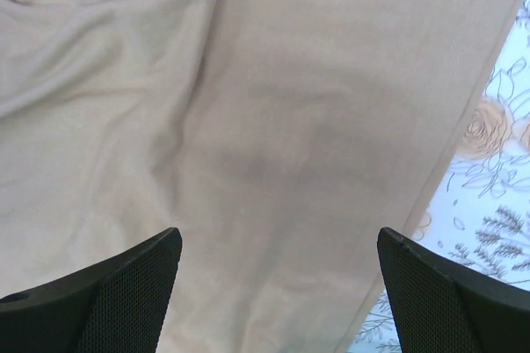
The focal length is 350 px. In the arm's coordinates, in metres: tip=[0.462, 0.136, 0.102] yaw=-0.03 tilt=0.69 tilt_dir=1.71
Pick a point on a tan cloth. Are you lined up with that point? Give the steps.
Tan cloth: at (309, 138)
Spot straight below the gripper: (297, 195)
Error right in the picture ≈ 0.007 m
Error up in the picture ≈ 0.038 m
Picture right, in the arm's axes = (cos(yaw), sin(yaw)) = (cos(-0.03), sin(-0.03)) = (1.000, -0.030)
Picture up, in the arm's axes = (-sin(yaw), cos(yaw)) = (0.030, 1.000)
Move = error right × picture right + error up × picture up = 0.007 × (1.000, -0.030) + 0.038 × (0.030, 1.000) = (0.008, 0.038) m
Target = tip + move = (0.462, 0.136) + (0.008, 0.038) = (0.470, 0.174) m
Distance to move = √(0.008² + 0.038²) = 0.039 m
Lined up (within 0.02 m)? 0.039 ≥ 0.02, so no
